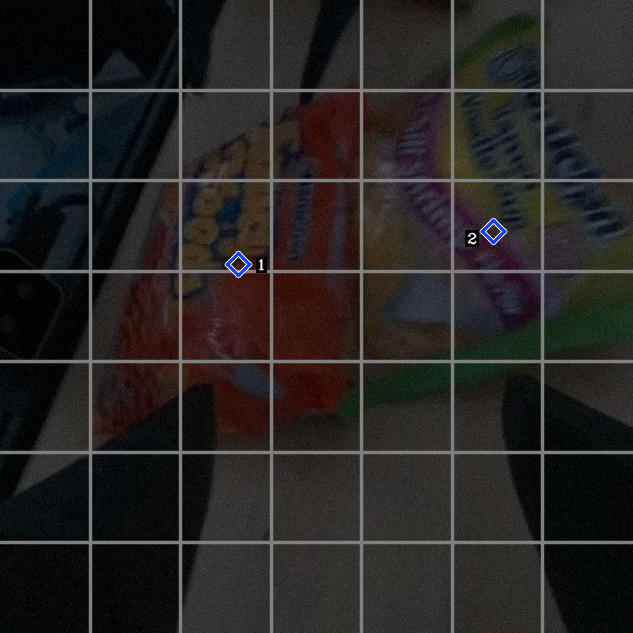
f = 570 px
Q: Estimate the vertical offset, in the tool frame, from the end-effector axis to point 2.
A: 1.7 cm up
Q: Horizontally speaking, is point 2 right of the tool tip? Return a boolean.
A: true
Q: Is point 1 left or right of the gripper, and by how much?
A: 3.3 cm left
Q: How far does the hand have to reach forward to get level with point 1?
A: roughly 10.9 cm
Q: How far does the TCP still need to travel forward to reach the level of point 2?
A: roughly 8.7 cm
